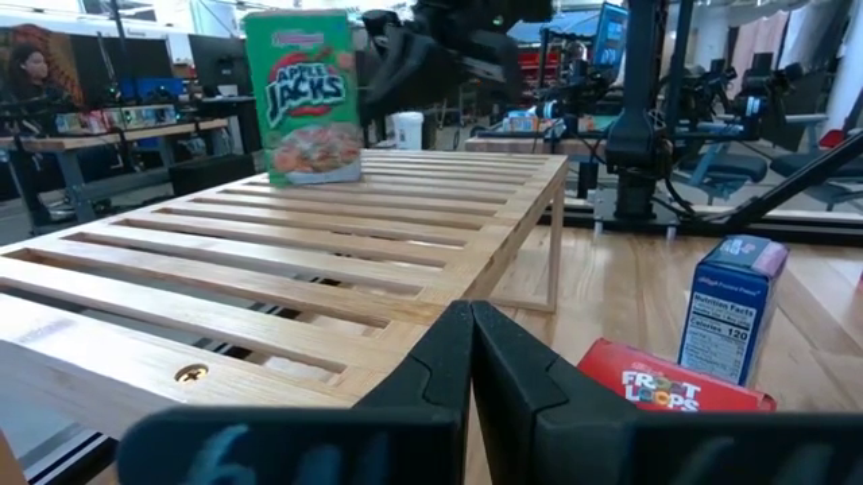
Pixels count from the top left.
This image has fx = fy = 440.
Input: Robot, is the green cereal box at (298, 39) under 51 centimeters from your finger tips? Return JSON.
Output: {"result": true}
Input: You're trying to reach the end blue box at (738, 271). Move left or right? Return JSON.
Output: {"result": "right"}
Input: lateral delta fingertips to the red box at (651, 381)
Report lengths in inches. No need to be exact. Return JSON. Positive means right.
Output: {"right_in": 3}
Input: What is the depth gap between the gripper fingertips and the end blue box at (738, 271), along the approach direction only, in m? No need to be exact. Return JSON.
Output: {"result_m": 0.16}
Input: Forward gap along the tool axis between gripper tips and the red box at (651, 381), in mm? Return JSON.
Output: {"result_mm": 53}
